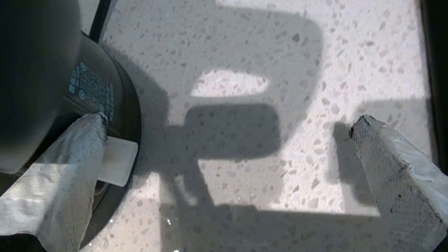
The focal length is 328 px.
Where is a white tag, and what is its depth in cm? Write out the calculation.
Position in the image: (119, 159)
Edges: (113, 184), (123, 139)
Span in pixels = sqrt((123 - 113)^2 + (184 - 139)^2) = 46 px
True span: about 1.7 cm
Distance = focal length * true span / span in pixels = 328 * 1.7 / 46 = 12.1 cm
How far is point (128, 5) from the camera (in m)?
0.213
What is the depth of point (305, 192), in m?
0.143
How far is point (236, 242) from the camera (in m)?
0.145
